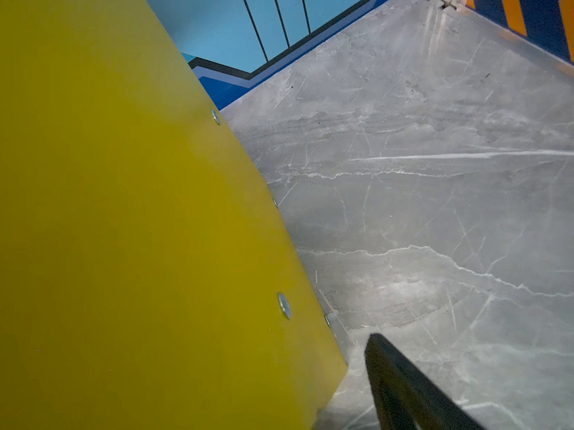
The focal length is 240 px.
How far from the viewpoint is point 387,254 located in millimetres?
235

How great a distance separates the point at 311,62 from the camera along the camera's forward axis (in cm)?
36.2

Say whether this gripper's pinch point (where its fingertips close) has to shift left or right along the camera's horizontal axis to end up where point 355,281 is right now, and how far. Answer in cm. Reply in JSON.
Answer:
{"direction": "right", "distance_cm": 7.4}

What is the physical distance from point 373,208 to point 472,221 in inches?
3.03

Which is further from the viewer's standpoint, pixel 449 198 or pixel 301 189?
pixel 301 189

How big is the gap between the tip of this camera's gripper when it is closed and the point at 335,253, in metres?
0.17

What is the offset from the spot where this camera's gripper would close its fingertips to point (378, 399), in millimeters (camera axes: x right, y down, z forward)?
(44, 12, -5)

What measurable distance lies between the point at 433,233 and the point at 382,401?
0.584 feet

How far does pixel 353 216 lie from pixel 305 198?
2.18 inches

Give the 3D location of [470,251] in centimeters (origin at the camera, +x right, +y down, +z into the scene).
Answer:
(14.9, 2.8, 21.9)

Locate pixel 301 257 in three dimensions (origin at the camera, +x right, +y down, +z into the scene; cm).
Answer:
(1.4, 4.1, 25.6)

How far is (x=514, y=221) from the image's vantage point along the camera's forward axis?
219mm

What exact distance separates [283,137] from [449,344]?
0.26 meters

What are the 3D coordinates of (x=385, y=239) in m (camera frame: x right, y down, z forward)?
(0.090, 0.021, 0.240)

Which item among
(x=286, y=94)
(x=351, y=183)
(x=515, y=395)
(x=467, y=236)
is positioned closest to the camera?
(x=515, y=395)

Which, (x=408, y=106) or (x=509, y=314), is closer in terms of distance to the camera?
(x=509, y=314)

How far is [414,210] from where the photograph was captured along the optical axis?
0.24 metres

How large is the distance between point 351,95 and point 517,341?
27.0cm

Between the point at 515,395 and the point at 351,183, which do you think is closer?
the point at 515,395

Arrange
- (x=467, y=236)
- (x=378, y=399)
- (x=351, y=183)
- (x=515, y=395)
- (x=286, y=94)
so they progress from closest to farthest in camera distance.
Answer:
(x=378, y=399), (x=515, y=395), (x=467, y=236), (x=351, y=183), (x=286, y=94)

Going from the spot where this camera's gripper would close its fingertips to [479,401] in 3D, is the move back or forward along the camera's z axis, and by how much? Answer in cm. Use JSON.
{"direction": "forward", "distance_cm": 9.1}

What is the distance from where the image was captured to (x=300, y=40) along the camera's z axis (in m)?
0.37

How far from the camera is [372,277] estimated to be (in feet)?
0.76

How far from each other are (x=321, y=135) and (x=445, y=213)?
0.15 m

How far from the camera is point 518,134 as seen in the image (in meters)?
0.24

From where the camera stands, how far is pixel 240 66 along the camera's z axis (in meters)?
0.36

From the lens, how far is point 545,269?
0.20m
